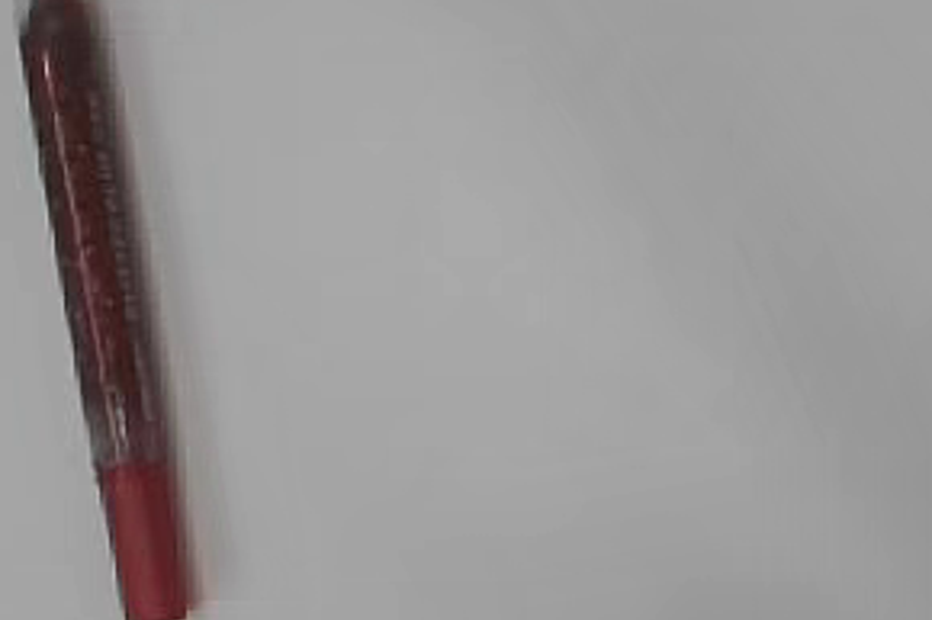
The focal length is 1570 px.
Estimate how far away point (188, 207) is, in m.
0.32
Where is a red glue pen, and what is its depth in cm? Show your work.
Pixel: (107, 297)
Edges: (67, 308), (146, 294)
Size in the image = sqrt((146 - 67)^2 + (308 - 294)^2) = 80 px
True size ≈ 1.5 cm
Distance from the camera = focal length * true size / size in the image = 1570 * 1.5 / 80 = 29.4 cm
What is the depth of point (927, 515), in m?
0.29
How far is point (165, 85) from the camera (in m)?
0.32
